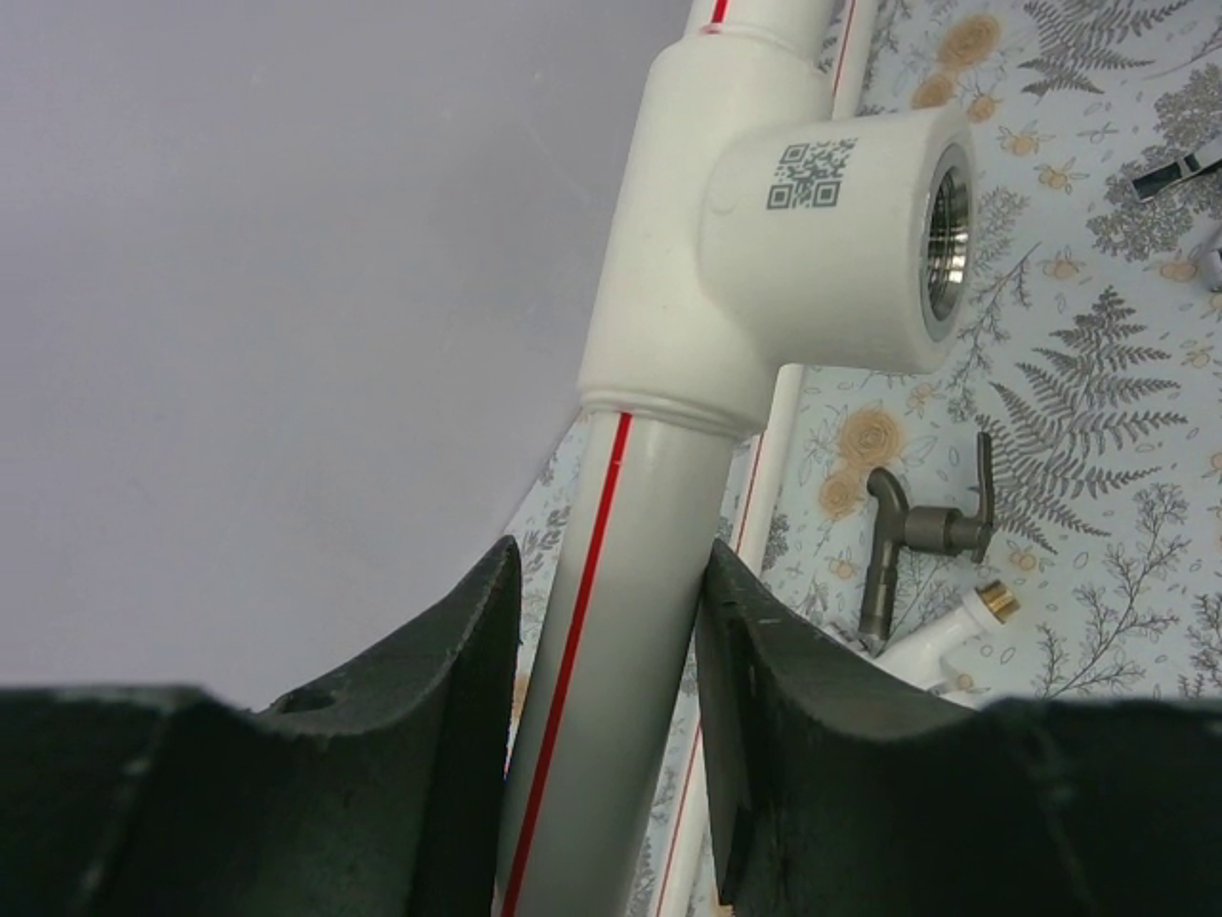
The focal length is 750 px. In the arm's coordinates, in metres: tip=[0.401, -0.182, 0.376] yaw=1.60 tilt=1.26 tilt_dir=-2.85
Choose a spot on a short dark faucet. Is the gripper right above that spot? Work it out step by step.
Short dark faucet: pixel (930, 530)
Going straight down, the gripper lands at: (1019, 645)
Gap right in the picture ≈ -0.033 m
Gap up in the picture ≈ 0.067 m
Picture right, in the arm's axes = (cos(yaw), sin(yaw)) = (cos(1.60), sin(1.60)) = (-0.029, 1.000)
Picture up, in the arm's axes = (-sin(yaw), cos(yaw)) = (-1.000, -0.029)
Move = gap right · picture right + gap up · picture up = -0.033 · (-0.029, 1.000) + 0.067 · (-1.000, -0.029) = (-0.066, -0.035) m
New position = tip + move = (0.401, -0.182) + (-0.066, -0.035) = (0.335, -0.217) m
Length of the move = √((-0.066)² + (-0.035)²) = 0.075 m
Lined up (within 0.02 m)? 0.075 ≥ 0.02, so no
